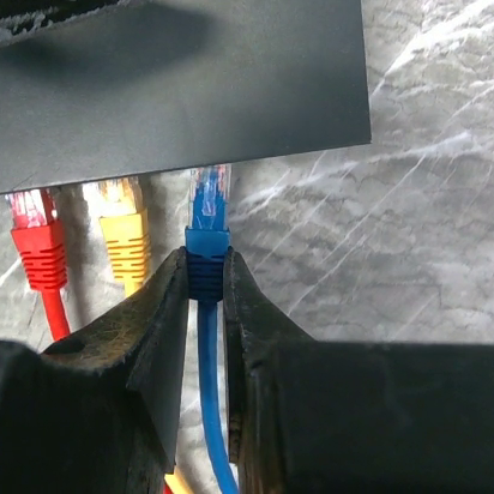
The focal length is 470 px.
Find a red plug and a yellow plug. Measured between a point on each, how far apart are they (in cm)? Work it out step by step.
Red plug: at (38, 230), depth ≈ 14.3 cm
Yellow plug: at (124, 223), depth ≈ 14.1 cm
Offset in the image plane ≈ 2.7 cm
Depth offset = 14.3 − 14.1 = 0.2 cm
Straight-line distance = √(offset in the image plane² + depth offset²) = √(2.7² + 0.2²) = 2.7 cm
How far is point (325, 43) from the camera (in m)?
0.119
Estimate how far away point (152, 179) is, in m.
0.156
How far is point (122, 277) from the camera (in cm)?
14.7
